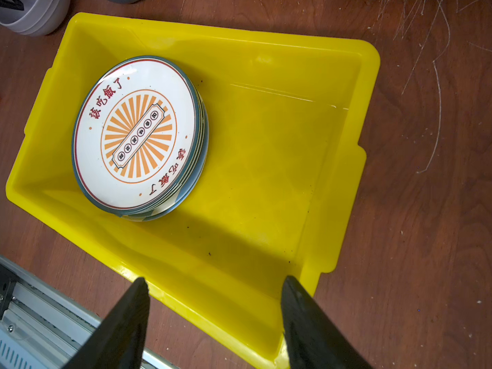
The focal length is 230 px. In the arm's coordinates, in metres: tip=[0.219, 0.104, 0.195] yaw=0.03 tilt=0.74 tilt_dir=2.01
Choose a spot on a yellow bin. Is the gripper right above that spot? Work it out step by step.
Yellow bin: pixel (256, 228)
Spot straight below the gripper: (266, 235)
Error right in the image ≈ -0.012 m
Error up in the image ≈ 0.008 m
Image right, in the arm's axes = (cos(yaw), sin(yaw)) = (cos(0.03), sin(0.03)) = (1.000, 0.030)
Image up, in the arm's axes = (-sin(yaw), cos(yaw)) = (-0.030, 1.000)
Move = error right × image right + error up × image up = -0.012 × (1.000, 0.030) + 0.008 × (-0.030, 1.000) = (-0.012, 0.008) m
Goal = tip + move = (0.219, 0.104) + (-0.012, 0.008) = (0.207, 0.112) m
Length of the move = √((-0.012)² + 0.008²) = 0.014 m
Lined up (within 0.02 m)? 0.014 < 0.02, so yes
